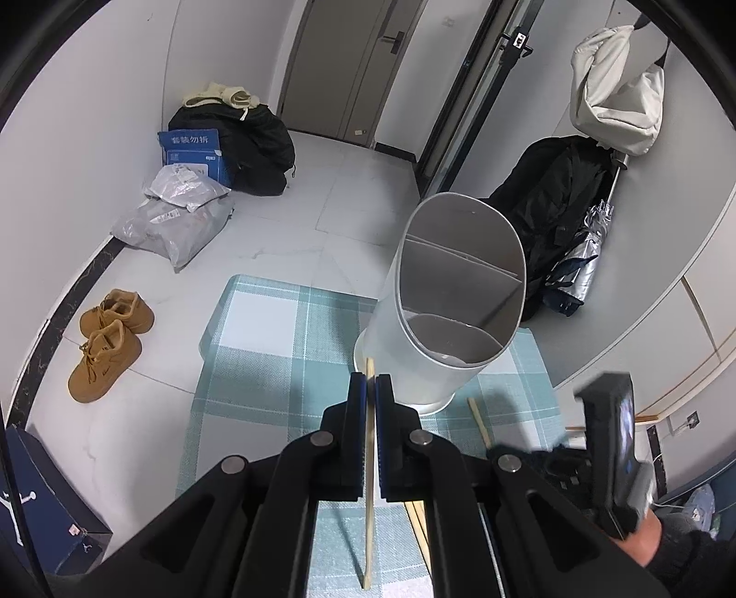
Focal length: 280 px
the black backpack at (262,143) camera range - 37.7in
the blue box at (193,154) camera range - 32.8in
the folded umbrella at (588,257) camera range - 14.1in
